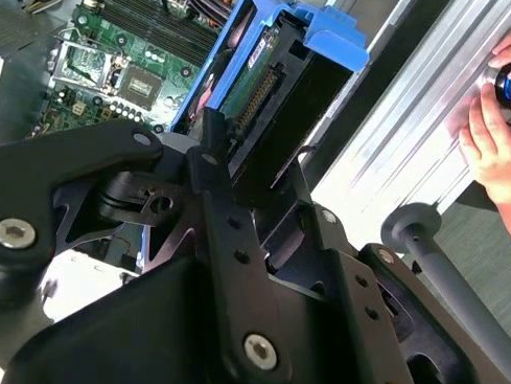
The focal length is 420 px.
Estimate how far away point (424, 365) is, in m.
0.10
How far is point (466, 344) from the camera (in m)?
0.09
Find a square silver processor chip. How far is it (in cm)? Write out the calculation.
Location: (141, 86)
Endpoints: (122, 79), (156, 95)
Span in pixels = √((156 - 122)² + (95 - 79)²) = 38 px
True span ≈ 4.0 cm
Depth = focal length × true span / span in pixels = 420 × 4.0 / 38 = 44.2 cm
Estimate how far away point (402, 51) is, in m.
0.28
